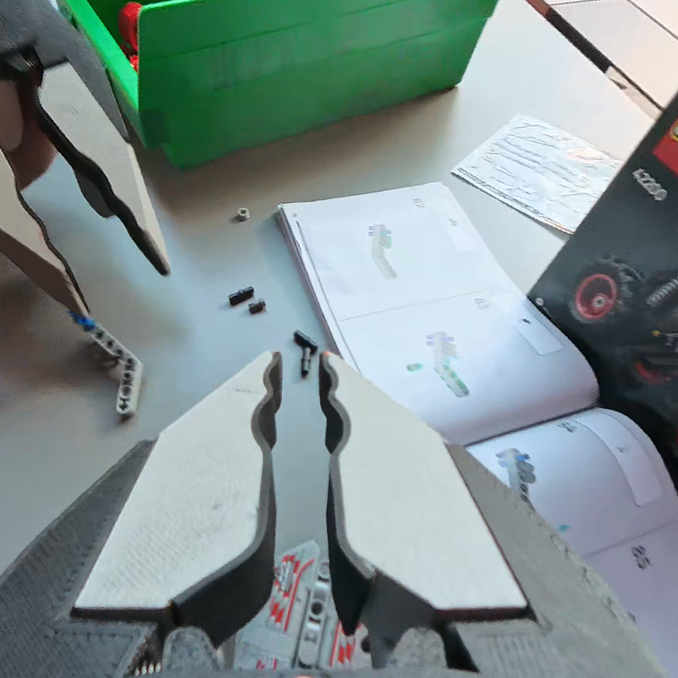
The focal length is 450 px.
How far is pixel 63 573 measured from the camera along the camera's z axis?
6.0cm

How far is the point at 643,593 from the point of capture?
201 millimetres

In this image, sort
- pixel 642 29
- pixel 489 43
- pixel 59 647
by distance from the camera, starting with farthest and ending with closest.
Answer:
1. pixel 642 29
2. pixel 489 43
3. pixel 59 647

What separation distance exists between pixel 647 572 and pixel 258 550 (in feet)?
0.723

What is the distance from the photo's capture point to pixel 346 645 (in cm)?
16.4

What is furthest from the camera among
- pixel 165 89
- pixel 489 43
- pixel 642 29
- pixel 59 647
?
pixel 642 29

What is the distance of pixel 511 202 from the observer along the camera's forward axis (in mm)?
357

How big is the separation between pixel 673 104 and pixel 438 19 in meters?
0.226

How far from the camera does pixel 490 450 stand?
0.225m

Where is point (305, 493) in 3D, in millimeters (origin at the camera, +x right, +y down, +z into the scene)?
(-18, 79, 213)

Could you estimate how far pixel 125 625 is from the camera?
55 mm

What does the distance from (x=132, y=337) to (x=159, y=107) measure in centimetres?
14.7

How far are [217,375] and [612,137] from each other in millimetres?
382

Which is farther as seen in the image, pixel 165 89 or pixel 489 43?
pixel 489 43

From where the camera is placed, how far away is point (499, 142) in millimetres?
399

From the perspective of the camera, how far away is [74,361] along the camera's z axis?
9.43 inches

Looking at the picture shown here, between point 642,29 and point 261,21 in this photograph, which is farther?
point 642,29

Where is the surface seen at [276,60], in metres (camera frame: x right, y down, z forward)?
(-0.044, -0.175, 0.317)

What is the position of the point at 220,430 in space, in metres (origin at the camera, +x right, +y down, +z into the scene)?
(-0.027, 0.021, 0.095)

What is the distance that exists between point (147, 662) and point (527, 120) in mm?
462

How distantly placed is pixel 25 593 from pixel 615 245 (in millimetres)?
260

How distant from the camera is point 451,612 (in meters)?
0.060
